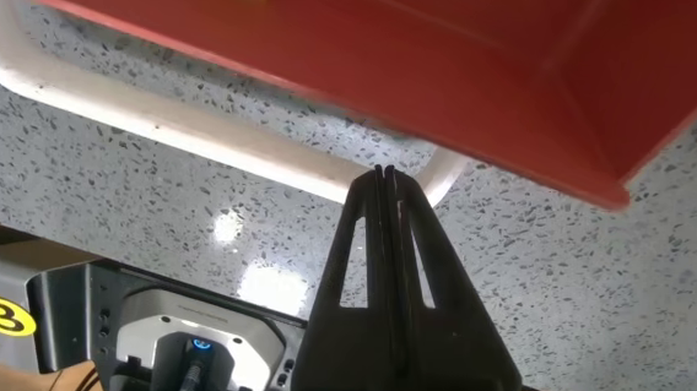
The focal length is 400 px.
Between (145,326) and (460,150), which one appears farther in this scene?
(145,326)

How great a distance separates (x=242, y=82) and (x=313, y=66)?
0.08 m

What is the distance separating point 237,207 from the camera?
0.19m

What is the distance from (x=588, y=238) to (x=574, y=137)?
9.9 centimetres

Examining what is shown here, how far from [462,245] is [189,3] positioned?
0.15 m

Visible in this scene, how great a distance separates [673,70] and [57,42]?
7.47 inches

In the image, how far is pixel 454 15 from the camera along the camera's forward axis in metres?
0.12

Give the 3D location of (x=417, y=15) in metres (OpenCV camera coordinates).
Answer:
(0.022, -0.056, 0.125)

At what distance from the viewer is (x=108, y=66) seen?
0.15 metres

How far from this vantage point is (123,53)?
14.7 centimetres

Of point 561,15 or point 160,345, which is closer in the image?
point 561,15

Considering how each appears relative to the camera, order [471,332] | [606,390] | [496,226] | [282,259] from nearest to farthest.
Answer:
[471,332]
[496,226]
[282,259]
[606,390]

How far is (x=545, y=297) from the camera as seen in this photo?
20.3 cm

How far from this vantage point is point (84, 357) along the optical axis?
15.13 inches

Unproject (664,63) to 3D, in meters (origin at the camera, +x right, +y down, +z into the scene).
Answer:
(0.068, -0.029, 0.085)

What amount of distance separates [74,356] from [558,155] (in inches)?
17.72

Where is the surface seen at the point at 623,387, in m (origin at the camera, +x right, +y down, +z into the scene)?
(0.176, 0.123, 0.249)

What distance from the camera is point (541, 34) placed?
124mm

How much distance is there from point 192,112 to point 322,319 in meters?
0.09

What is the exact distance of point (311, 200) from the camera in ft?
0.59

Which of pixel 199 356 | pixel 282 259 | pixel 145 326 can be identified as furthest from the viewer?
pixel 199 356

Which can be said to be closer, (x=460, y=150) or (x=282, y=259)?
(x=460, y=150)

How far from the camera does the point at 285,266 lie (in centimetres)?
21.3
